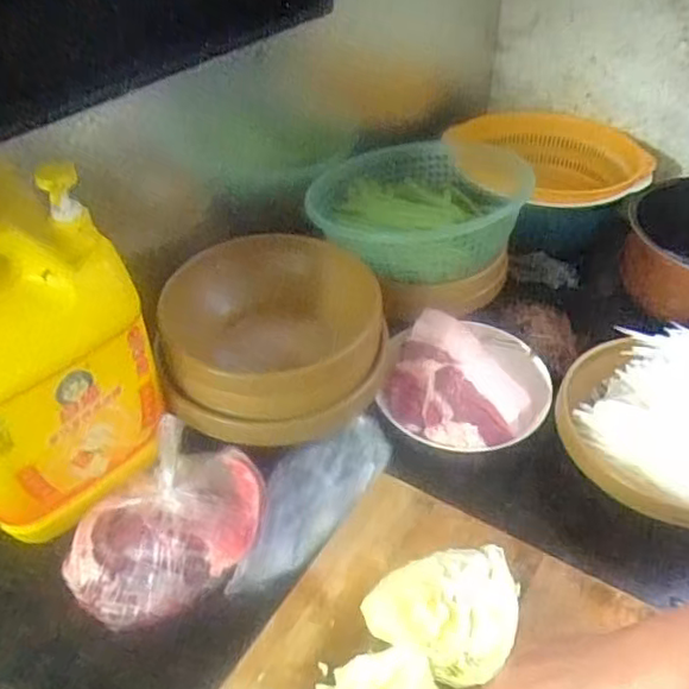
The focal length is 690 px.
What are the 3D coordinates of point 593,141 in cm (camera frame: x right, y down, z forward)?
(39.2, -31.9, 108.8)

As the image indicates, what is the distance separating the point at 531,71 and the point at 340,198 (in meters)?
0.442

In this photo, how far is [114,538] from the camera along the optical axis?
0.615 metres

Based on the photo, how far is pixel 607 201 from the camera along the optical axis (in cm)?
91.3

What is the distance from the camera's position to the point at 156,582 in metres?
0.595

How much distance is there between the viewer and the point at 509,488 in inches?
28.30

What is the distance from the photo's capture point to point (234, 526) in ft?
2.022

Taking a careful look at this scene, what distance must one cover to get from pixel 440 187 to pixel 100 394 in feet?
1.753

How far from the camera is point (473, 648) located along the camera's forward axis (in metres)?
0.530

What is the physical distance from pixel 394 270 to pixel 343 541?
1.016 ft

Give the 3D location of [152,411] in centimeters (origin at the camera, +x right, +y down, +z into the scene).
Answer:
(-18.5, 6.5, 66.5)

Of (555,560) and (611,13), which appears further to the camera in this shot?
(611,13)

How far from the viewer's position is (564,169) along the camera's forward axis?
112.4 centimetres

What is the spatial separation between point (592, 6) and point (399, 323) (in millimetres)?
546

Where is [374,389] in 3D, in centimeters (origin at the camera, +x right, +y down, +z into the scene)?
(3.5, 5.1, 79.2)

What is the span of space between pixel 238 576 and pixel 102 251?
306mm

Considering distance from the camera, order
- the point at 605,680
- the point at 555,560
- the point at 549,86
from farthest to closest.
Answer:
1. the point at 549,86
2. the point at 555,560
3. the point at 605,680

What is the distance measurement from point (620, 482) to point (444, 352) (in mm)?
229

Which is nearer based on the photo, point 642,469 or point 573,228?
point 642,469

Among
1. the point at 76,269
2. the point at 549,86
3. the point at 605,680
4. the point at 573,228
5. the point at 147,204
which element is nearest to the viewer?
the point at 605,680

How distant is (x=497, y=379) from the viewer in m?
0.745

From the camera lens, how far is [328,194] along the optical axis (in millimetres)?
864

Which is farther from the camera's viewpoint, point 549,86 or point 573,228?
point 549,86
